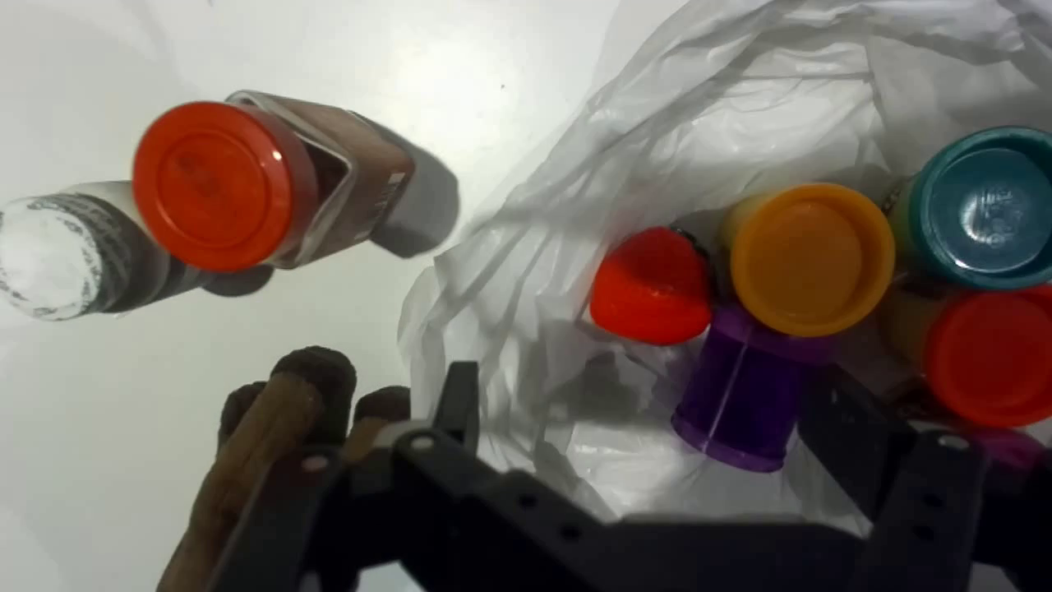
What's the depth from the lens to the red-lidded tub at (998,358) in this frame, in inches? About 8.1 in
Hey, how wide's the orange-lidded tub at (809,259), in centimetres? About 5.3 cm
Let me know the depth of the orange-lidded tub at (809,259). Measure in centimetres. About 20.3 cm
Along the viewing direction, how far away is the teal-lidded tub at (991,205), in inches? About 7.7 in
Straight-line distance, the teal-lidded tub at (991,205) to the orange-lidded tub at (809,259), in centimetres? About 5.8 cm
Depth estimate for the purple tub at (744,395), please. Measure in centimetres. About 22.8 cm
